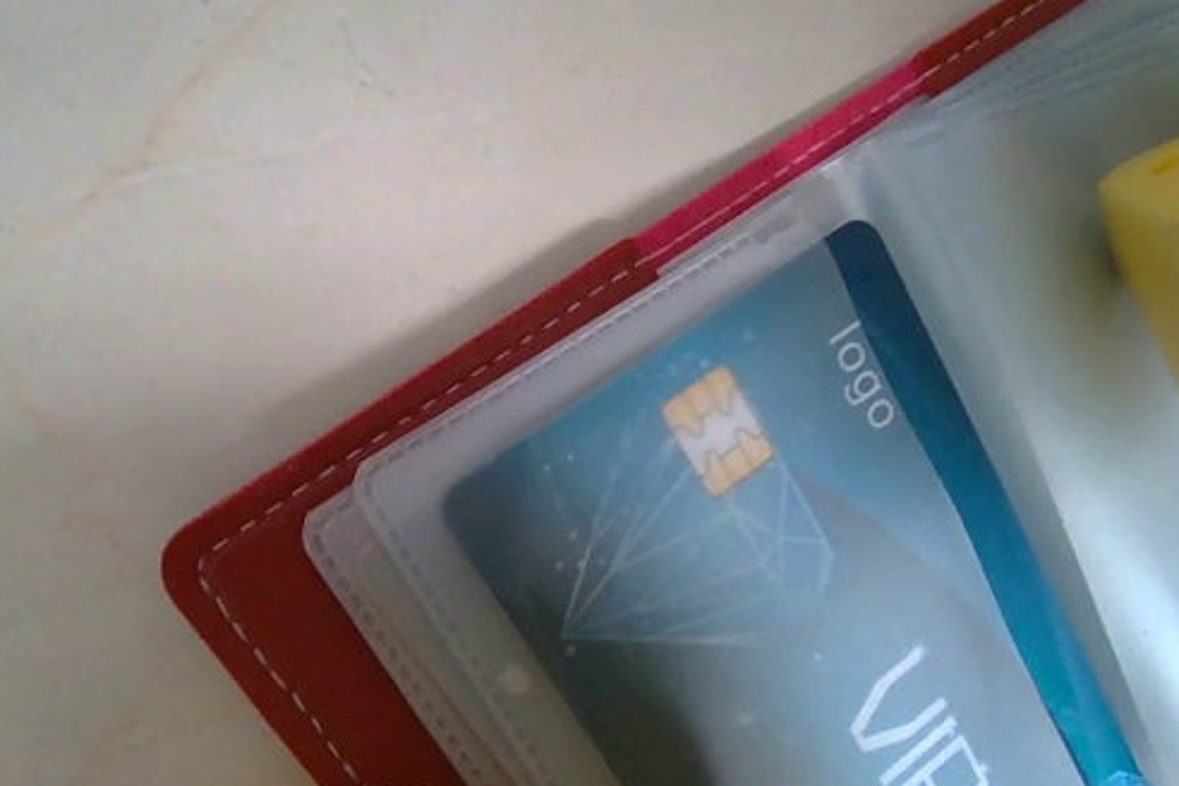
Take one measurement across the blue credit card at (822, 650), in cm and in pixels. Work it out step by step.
True span ≈ 5.3 cm
Endpoints: (622, 780), (1018, 523)
Span in pixels = √((1018 − 622)² + (780 − 523)²) = 472 px
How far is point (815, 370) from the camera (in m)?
0.095
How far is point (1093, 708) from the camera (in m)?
0.111
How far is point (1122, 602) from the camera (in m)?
0.111
